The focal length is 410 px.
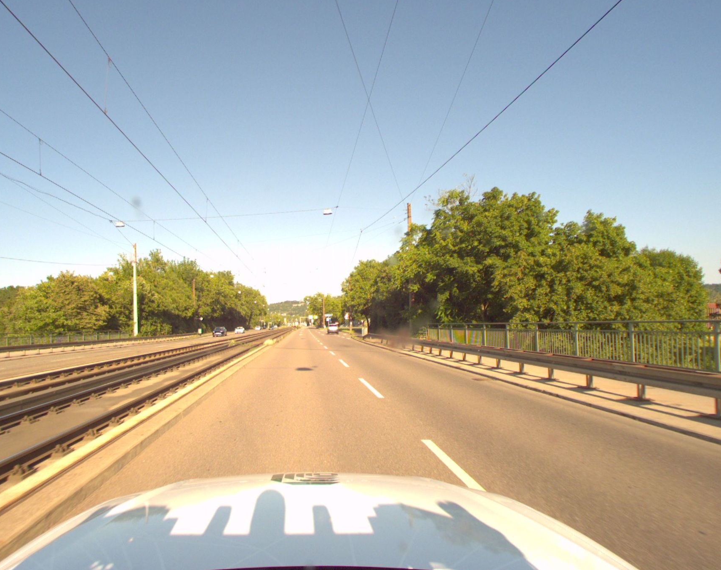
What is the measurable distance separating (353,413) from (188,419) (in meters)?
2.67

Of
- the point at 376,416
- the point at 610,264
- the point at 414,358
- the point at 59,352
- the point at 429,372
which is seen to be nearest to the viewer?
the point at 376,416

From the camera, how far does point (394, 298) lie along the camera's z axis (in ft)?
139

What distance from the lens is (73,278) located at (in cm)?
4058

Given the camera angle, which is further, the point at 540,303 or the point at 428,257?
the point at 428,257

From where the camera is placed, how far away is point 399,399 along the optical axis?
318 inches

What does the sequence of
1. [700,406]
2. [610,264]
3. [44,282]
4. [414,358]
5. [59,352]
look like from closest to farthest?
[700,406] → [414,358] → [610,264] → [59,352] → [44,282]

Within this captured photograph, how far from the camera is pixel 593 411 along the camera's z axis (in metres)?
7.43

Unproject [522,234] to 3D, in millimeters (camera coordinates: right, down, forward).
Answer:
(10823, -3261, 30430)

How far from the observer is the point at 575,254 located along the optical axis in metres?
22.8

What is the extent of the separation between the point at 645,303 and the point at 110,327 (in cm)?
4922

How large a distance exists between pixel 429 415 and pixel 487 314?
26.2 m

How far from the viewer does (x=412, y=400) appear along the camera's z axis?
7.95 meters

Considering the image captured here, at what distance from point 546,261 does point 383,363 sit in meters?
12.1

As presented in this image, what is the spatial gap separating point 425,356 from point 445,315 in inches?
570

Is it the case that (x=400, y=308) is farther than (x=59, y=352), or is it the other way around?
(x=400, y=308)

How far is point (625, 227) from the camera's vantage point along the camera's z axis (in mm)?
27334

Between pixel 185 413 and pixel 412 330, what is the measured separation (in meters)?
30.5

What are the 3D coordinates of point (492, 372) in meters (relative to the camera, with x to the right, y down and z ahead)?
(3.66, 2.49, 12.16)

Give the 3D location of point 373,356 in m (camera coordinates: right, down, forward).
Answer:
(0.50, 3.33, 19.25)

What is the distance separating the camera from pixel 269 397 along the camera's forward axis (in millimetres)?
7887

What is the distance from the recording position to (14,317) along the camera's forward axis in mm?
40426

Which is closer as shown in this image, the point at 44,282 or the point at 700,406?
the point at 700,406
